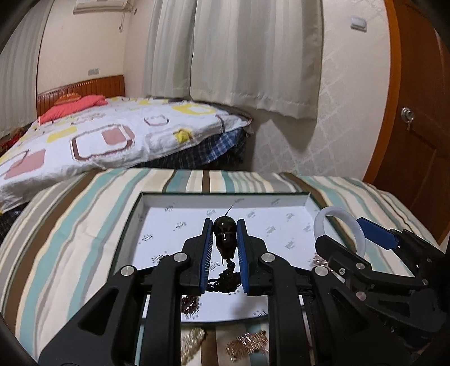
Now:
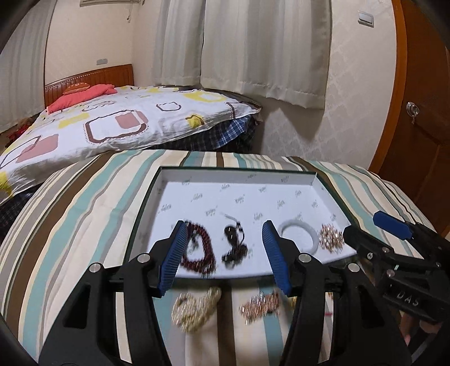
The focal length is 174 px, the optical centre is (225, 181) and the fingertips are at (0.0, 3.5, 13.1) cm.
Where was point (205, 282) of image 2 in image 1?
[186, 324]
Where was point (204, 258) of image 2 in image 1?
[185, 298]
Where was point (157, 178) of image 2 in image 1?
[139, 204]
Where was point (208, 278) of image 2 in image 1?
[190, 321]
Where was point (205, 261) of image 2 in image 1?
[187, 300]
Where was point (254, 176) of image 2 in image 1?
[242, 200]
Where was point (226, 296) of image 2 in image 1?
[210, 337]
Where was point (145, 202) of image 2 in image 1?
[125, 232]
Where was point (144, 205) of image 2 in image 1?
[124, 234]
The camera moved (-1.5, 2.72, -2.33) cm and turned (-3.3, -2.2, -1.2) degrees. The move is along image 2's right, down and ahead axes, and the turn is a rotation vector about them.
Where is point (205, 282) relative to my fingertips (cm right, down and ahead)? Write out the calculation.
In image 1: (186, 324)
Lens distortion: too large to triangulate
Estimated depth ≈ 16.2 cm
Right of the camera ≈ -2.1 cm
Down from the camera ≈ 10.7 cm
Offset = (right, down, depth) - fingertips = (-2.1, 10.7, 16.2) - (0.0, 3.5, 13.1) = (-2.1, 7.2, 3.1) cm
Would the fingertips close on that exact spot? no
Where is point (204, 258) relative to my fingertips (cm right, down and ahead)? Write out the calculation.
In image 1: (185, 298)
Lens distortion: too large to triangulate
Estimated depth ≈ 19.5 cm
Right of the camera ≈ -2.5 cm
Down from the camera ≈ 9.3 cm
Offset = (right, down, depth) - fingertips = (-2.5, 9.3, 19.5) - (0.0, 3.5, 13.1) = (-2.5, 5.8, 6.4) cm
Would the fingertips close on that exact spot? no
